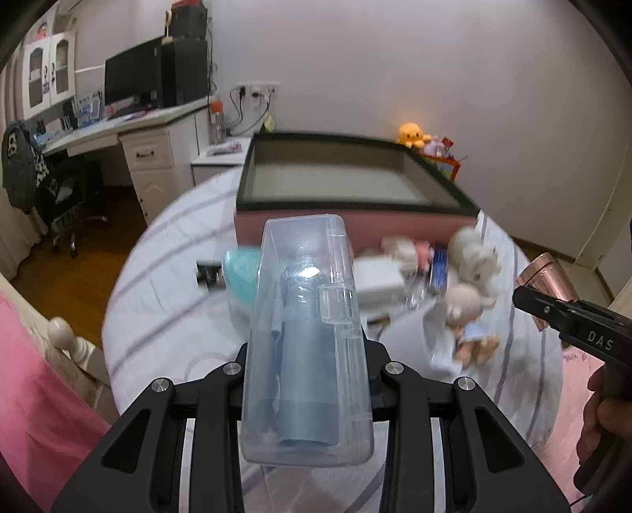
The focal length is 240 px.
Straight-line distance, the turquoise egg-shaped case @ (241, 272) to the white box @ (378, 272) in centimeters?
Answer:
Approximately 11.6 centimeters.
is the turquoise egg-shaped case @ (241, 272) behind the white box @ (378, 272) depth-wise
(Y/N)
Answer:
N
Looking from the camera, how much further away is the surface at (217, 160) than the surface at (230, 202) in centimeters?
Answer:
About 76.2 centimeters.
Between the surface at (250, 417) and the surface at (399, 141), which is at greater depth?
Answer:
It's the surface at (399, 141).
What's the 3D distance the surface at (217, 160) to the surface at (230, 202) in centimeters?
Answer:
Roughly 93.2 centimeters.
depth of the surface at (465, 149)
Answer in centimeters.
Answer:
About 120.1 centimeters.
